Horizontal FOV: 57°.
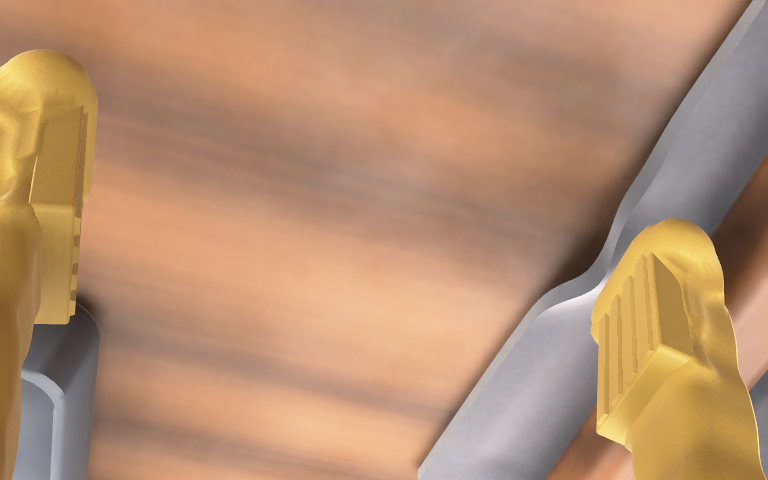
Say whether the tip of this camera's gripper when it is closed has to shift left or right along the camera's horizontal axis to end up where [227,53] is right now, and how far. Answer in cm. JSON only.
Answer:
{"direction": "left", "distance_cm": 2.9}

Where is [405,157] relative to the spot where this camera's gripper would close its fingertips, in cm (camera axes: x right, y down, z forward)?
(0.7, -1.1, 2.0)

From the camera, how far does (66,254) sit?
3.76 inches

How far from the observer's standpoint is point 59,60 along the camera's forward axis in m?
0.111

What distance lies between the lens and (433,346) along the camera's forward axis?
7.39 inches

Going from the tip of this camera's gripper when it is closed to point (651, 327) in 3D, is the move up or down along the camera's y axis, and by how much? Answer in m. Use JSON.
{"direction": "down", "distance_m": 0.021}

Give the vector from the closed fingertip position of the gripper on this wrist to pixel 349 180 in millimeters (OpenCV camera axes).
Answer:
(-5, -6, 23)

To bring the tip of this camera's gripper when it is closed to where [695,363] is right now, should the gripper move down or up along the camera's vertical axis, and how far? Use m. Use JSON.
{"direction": "down", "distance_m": 0.026}

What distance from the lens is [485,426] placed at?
19.8 centimetres

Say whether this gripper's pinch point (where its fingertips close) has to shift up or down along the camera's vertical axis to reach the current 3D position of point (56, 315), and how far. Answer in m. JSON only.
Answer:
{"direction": "down", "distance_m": 0.018}

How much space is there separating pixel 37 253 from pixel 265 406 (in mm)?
120

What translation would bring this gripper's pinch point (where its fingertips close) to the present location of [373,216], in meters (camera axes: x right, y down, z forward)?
(0.000, 0.002, 0.029)

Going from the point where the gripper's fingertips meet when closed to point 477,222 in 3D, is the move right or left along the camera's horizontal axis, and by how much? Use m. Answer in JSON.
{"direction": "right", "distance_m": 0.025}

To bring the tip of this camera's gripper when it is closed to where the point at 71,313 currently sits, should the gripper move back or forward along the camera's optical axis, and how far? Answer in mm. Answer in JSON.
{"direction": "back", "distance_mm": 33}

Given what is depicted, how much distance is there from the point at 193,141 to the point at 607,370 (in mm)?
97

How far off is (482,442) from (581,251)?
0.220 ft

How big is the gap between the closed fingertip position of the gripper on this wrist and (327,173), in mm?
26

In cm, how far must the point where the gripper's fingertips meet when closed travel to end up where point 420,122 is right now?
2.6

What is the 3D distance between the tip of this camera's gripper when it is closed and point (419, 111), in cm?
2.6

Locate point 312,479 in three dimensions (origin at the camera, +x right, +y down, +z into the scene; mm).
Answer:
(-22, 75, 220)
